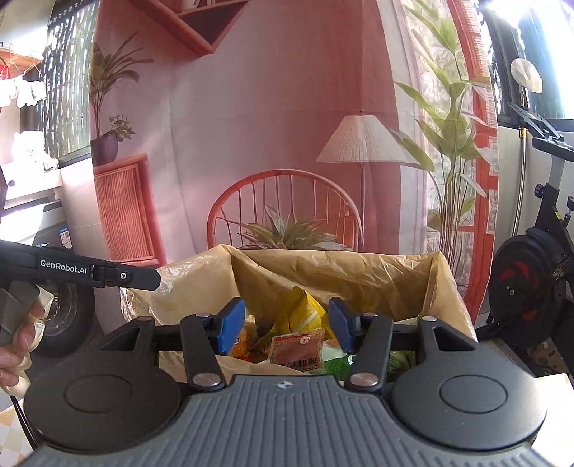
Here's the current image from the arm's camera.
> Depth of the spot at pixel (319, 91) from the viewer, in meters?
The camera is 0.575 m from the spot at pixel (319, 91).
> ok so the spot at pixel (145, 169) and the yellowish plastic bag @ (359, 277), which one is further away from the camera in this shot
The spot at pixel (145, 169) lies farther out.
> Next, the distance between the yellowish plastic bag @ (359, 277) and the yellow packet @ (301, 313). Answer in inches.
Roughly 3.1 in in a straight line.
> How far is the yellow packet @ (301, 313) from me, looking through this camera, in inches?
That's 11.4 in.
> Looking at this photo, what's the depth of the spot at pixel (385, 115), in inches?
The depth is 23.4 in.
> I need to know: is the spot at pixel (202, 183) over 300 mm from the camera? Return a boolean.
True
